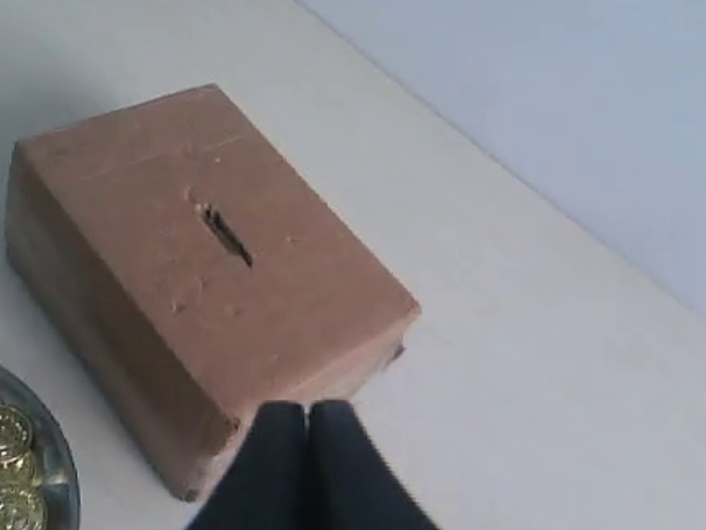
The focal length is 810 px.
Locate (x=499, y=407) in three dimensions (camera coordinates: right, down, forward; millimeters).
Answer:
(96, 93, 546)

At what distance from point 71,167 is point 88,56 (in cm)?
23.7

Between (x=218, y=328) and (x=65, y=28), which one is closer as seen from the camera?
(x=218, y=328)

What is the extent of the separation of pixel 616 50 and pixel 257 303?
0.33 meters

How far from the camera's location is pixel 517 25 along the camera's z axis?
598 mm

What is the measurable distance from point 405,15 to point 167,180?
0.31 metres

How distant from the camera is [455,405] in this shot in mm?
535

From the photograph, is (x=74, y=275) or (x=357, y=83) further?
(x=357, y=83)

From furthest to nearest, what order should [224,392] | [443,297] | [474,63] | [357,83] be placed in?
[357,83]
[474,63]
[443,297]
[224,392]

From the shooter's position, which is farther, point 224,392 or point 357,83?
point 357,83

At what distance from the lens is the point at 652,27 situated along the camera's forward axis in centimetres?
53.9

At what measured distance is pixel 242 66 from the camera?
26.09 inches

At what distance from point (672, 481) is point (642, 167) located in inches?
8.55

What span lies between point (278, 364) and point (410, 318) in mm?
82

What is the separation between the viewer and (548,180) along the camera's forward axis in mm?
660

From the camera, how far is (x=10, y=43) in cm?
59.2

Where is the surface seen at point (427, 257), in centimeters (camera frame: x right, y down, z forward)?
(5.4, -0.6, 60.4)

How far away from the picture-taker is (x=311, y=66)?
0.69 metres

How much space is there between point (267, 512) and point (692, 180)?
56.3 centimetres

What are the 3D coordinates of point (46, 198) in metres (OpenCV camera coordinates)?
(-0.155, -0.034, 0.402)

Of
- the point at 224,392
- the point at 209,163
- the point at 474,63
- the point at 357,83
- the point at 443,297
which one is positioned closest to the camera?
the point at 224,392

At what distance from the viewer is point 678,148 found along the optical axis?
0.58 metres

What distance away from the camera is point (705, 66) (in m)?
0.53
